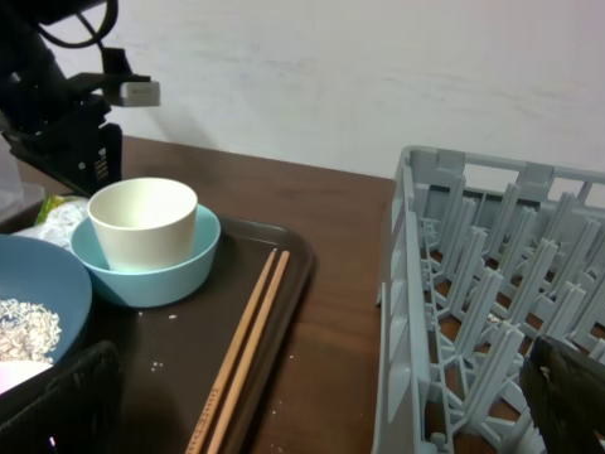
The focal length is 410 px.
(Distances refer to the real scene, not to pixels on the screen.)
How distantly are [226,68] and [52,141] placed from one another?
0.305m

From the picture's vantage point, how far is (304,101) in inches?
23.02

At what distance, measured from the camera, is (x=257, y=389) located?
273 mm

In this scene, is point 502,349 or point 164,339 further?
point 164,339

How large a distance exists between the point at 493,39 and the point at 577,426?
0.534m

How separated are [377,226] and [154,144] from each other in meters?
0.381

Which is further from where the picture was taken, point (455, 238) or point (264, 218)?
point (264, 218)

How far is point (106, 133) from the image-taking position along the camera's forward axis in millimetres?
375

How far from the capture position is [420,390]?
166 millimetres

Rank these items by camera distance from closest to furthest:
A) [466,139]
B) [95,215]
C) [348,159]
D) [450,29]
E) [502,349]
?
[502,349] → [95,215] → [450,29] → [466,139] → [348,159]

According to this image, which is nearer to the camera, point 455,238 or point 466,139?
point 455,238

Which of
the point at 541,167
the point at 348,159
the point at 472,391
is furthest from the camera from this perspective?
the point at 348,159

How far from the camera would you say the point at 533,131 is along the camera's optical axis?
0.536 meters

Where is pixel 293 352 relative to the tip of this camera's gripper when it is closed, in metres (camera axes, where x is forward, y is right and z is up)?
(0.216, -0.010, -0.061)

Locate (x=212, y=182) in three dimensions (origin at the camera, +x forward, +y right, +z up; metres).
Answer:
(0.550, -0.119, 0.060)

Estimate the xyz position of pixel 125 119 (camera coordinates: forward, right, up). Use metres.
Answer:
(0.660, -0.282, 0.172)

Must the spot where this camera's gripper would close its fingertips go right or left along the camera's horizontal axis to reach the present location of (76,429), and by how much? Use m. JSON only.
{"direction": "left", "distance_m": 0.048}

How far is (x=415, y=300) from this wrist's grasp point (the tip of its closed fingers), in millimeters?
124

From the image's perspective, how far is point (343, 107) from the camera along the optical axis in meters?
0.576

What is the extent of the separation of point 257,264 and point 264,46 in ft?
1.076

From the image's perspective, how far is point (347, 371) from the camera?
0.984 feet

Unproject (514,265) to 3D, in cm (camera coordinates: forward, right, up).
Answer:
(40.0, 21.2, -3.8)

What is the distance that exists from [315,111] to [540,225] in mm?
328

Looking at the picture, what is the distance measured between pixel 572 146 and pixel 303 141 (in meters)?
0.372

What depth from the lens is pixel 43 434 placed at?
0.235 feet

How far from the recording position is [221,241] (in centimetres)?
42.6

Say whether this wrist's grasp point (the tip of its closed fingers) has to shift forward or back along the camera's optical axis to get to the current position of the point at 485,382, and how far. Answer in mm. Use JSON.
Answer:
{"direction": "forward", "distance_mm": 143}
